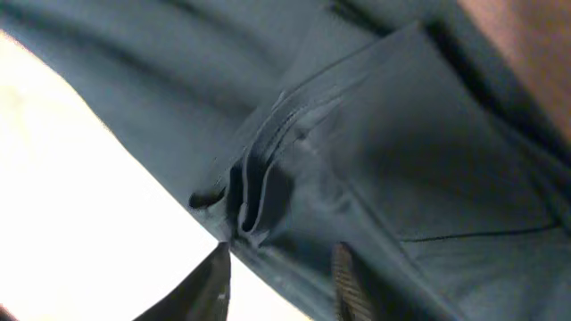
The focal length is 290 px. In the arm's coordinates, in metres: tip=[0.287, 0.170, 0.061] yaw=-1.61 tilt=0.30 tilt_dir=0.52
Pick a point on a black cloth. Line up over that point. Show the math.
Black cloth: at (363, 132)
Where the gripper would land: (303, 200)
Gap right in the image ≈ 0.031 m
Gap up in the image ≈ 0.038 m
Image right, in the arm's axes = (cos(yaw), sin(yaw)) = (cos(-1.61), sin(-1.61)) = (-0.039, -0.999)
Image up, in the arm's axes = (-sin(yaw), cos(yaw)) = (0.999, -0.039)
Move = gap right × image right + gap up × image up = 0.031 × (-0.039, -0.999) + 0.038 × (0.999, -0.039) = (0.037, -0.032) m
New position = tip + move = (0.287, 0.170) + (0.037, -0.032) = (0.324, 0.138) m
Distance to move = √(0.037² + (-0.032)²) = 0.049 m
Already lined up (within 0.02 m)? 0.049 ≥ 0.02, so no
